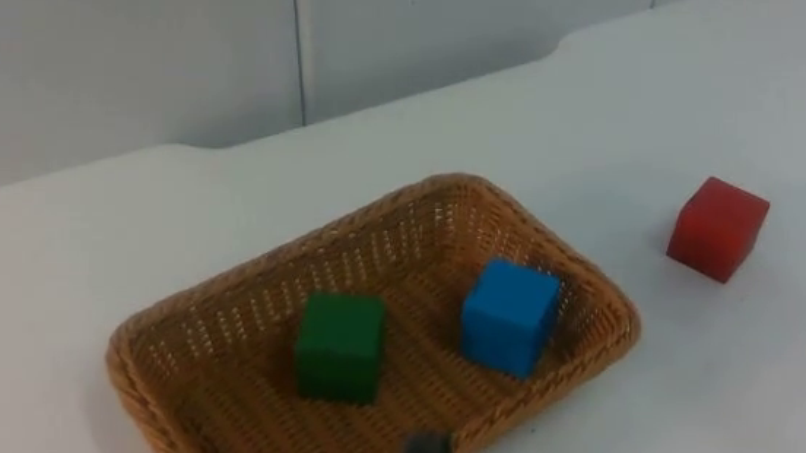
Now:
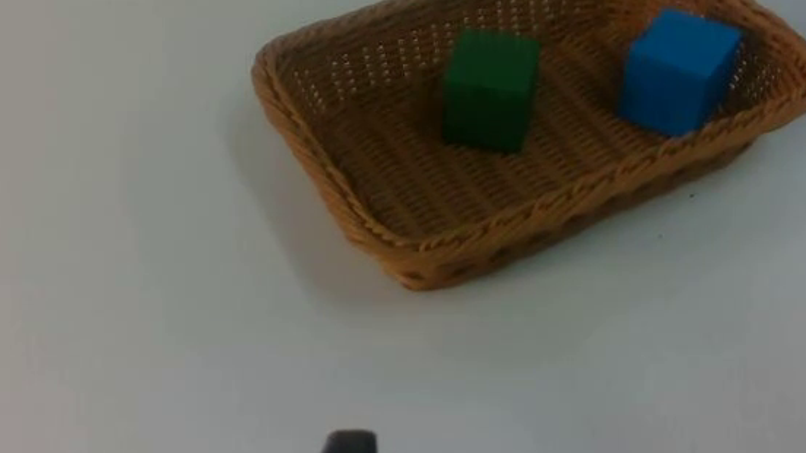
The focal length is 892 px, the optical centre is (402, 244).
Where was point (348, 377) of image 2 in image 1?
out of view
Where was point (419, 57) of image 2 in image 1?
[273, 312]
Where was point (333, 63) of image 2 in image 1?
[188, 331]
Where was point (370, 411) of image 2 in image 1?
out of view
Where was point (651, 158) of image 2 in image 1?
[490, 421]
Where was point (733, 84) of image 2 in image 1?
[560, 317]
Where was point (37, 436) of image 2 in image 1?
out of view
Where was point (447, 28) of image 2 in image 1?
[297, 283]
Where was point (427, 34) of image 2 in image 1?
[278, 291]
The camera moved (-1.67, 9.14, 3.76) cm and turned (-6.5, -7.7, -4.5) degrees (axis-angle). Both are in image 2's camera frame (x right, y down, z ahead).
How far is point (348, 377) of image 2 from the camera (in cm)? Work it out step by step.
Same point in image 1: out of view, so can't triangulate
Estimated depth: about 45.4 cm
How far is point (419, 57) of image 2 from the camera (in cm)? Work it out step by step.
Same point in image 1: (273, 312)
Lens distortion: small
Corrected for the turn = (273, 312) rotated by (6.5, 7.7, 4.5) degrees = (393, 205)
Shift in y = 205 - 57 = 148 px
Pixels from centre = 205 - 244 = -39 px
Depth = (focal length * move down - pixels from centre * move ahead) / shift = (892 * 9.14 - (-39) * 3.76) / 148 = (8152.88 - (-146.64)) / 148 = 8299.52 / 148 = 56.1 cm
